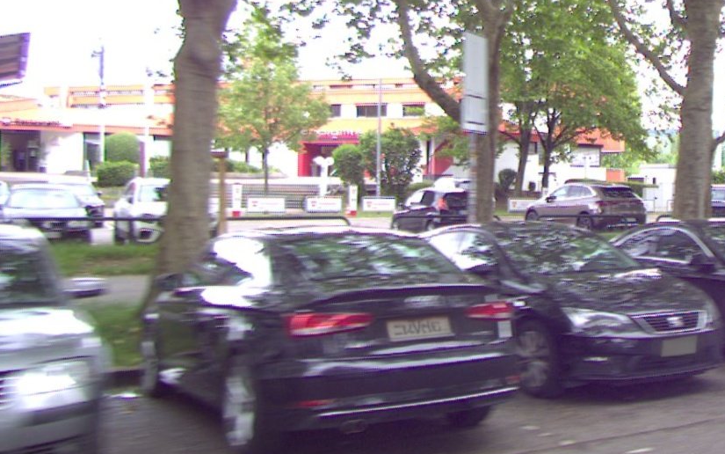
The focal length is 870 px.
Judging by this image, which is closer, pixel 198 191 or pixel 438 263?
pixel 438 263

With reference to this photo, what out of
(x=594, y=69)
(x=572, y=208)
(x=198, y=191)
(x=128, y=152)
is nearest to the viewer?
(x=198, y=191)

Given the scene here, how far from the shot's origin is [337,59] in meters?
25.6

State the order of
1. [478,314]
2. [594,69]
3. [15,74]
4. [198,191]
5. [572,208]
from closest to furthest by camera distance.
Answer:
[478,314]
[198,191]
[572,208]
[594,69]
[15,74]

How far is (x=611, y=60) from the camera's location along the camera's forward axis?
3804 cm

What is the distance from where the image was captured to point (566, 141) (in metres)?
48.7

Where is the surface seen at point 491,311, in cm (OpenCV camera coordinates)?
(85, 53, 565)

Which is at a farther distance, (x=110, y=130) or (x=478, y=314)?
(x=110, y=130)

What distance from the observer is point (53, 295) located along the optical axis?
6.02 metres

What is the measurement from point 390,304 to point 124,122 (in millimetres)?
55608

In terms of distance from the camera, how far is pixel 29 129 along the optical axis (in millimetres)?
58657

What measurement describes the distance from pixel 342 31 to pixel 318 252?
20.1 m

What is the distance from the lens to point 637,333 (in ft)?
21.9

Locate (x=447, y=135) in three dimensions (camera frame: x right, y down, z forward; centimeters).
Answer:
(420, -427, 4210)

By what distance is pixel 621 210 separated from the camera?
24.6m

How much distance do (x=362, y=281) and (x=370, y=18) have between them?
20.3m

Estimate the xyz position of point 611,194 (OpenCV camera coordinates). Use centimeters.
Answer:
(734, -91, 2477)

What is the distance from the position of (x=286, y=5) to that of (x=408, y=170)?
20629 mm

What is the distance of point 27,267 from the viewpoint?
8330 millimetres

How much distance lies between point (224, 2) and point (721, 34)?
24.3 meters

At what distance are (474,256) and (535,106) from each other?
45.8 m

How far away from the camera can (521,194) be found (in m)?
42.2
